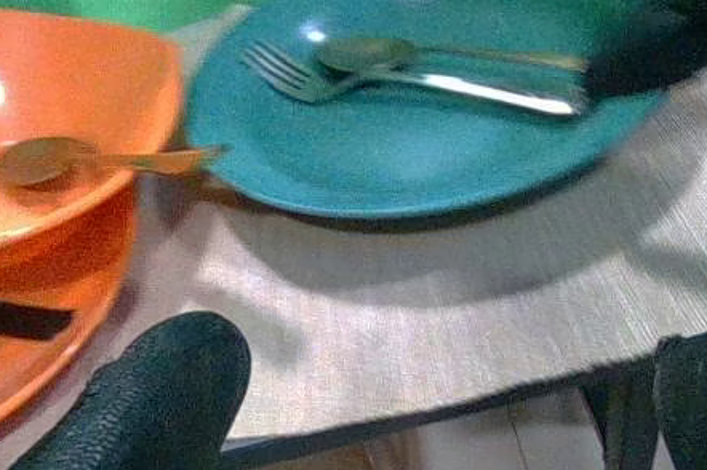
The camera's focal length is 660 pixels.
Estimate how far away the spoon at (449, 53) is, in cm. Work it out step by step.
True size ≈ 12.2 cm
Endpoints: (315, 53), (555, 53)
Size in pixels = 555 - 315 = 240 px
Depth = focal length * true size / size in pixels = 660 * 12.2 / 240 = 33.5 cm
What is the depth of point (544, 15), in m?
0.32
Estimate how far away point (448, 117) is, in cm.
29.6
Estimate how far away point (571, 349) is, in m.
0.21
